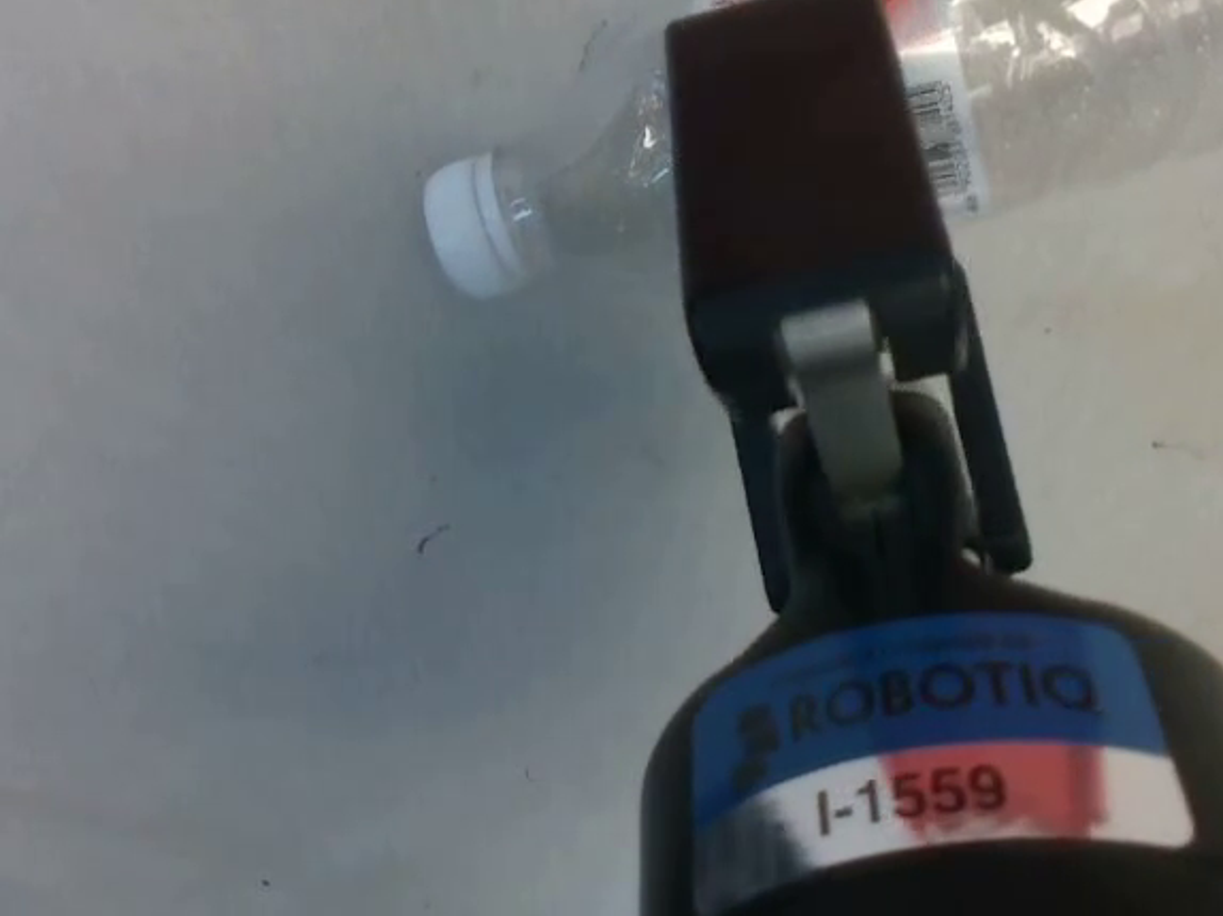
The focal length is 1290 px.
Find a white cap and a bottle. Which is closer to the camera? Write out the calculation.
White cap: pixel (465, 222), depth: about 28.9 cm
Bottle: pixel (1081, 54), depth: about 25.0 cm
Depths: 25.0 < 28.9
Closer to the camera: bottle
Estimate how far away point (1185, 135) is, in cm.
26.3
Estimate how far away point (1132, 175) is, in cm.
33.2
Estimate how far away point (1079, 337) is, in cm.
36.3
